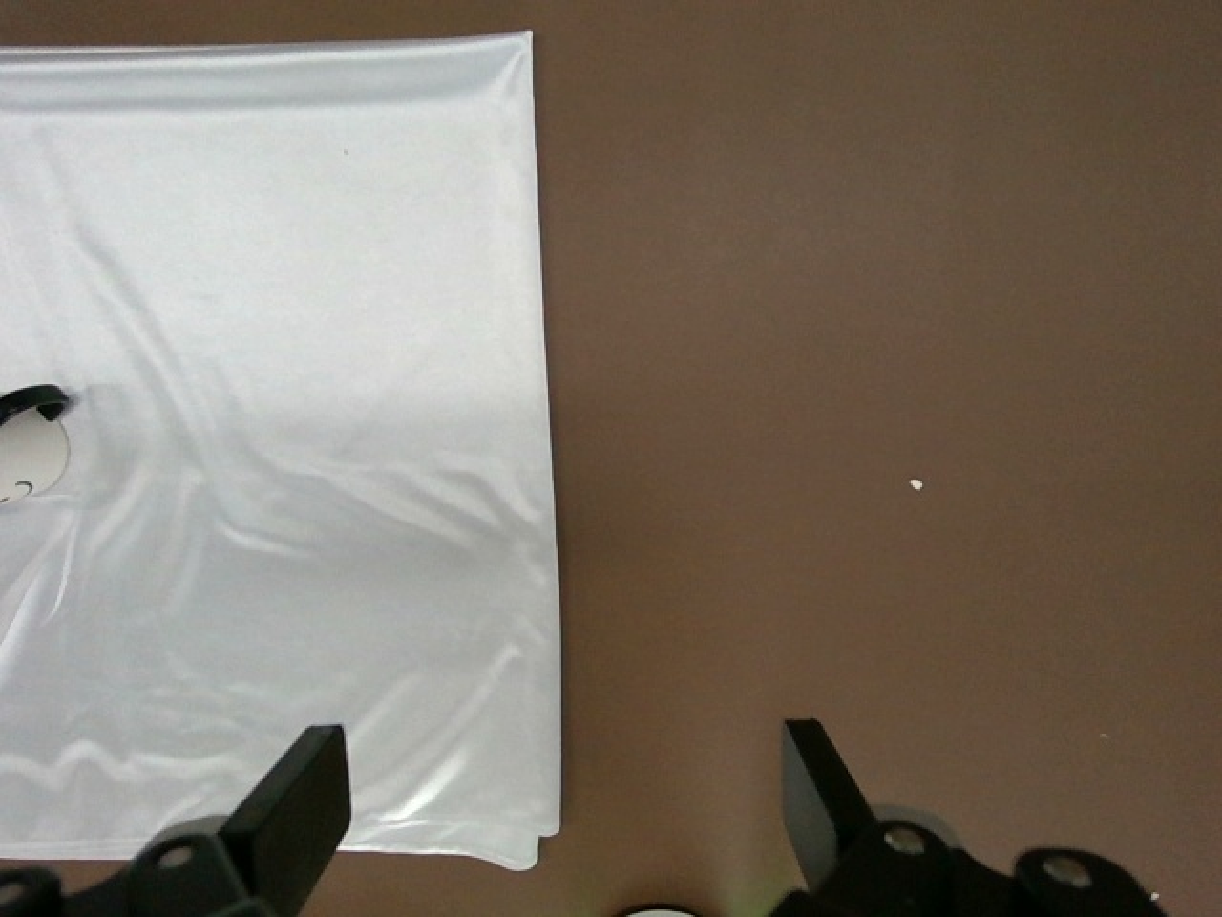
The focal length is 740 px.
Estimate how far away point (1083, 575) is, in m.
0.62
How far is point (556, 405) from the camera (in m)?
0.60
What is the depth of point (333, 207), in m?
0.58
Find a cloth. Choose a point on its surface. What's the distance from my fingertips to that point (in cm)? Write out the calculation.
Where the fingertips would meet: pixel (567, 730), depth ≈ 16.4 cm
Cloth: pixel (270, 249), depth ≈ 58.5 cm
Forward = object depth - fingertip depth = 58.5 - 16.4 = 42.1 cm
Right of the fingertips ≈ -26.4 cm
Down from the fingertips ≈ -22.9 cm
Distance = sqrt(forward^2 + right^2 + down^2) = sqrt(42.1^2 + (-26.4)^2 + (-22.9)^2) = 54.7 cm
